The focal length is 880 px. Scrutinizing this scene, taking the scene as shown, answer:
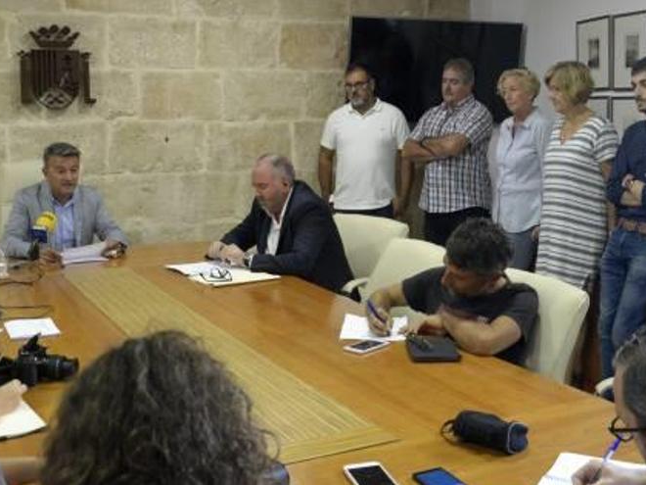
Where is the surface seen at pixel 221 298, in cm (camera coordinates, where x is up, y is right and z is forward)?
(-20, -35, 307)

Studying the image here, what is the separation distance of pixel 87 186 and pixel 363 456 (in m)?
3.10

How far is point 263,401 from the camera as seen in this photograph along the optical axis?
205cm

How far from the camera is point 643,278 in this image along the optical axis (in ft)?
12.4

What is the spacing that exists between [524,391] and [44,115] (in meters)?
3.34

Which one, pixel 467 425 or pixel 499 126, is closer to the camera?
pixel 467 425

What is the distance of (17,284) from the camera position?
10.7ft

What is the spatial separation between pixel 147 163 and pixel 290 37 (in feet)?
3.77

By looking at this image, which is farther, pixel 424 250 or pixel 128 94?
pixel 128 94

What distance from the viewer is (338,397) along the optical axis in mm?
2074

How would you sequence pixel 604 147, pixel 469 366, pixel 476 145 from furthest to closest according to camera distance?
pixel 476 145
pixel 604 147
pixel 469 366

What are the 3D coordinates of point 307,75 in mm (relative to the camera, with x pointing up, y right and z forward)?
(1012, -93, 5365)

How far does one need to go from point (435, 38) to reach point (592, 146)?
1.75 metres

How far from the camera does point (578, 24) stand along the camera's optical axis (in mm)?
4857

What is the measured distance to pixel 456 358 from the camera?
7.68 ft

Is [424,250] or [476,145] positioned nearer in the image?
[424,250]

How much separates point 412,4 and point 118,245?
2702 mm

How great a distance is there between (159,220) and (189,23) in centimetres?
114

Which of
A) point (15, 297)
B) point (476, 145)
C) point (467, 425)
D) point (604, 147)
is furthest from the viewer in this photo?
point (476, 145)

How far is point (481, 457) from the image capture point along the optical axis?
5.72 ft

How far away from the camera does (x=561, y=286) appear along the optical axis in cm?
254

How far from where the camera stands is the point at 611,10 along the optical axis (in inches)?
182

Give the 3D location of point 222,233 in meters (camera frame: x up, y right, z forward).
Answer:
(0.05, -0.60, 5.27)
